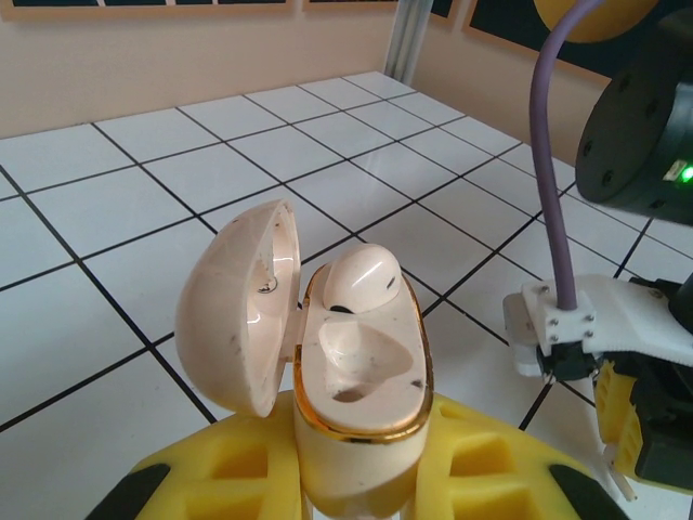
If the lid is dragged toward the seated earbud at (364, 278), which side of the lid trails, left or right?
left
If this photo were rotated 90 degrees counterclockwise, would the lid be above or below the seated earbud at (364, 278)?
below
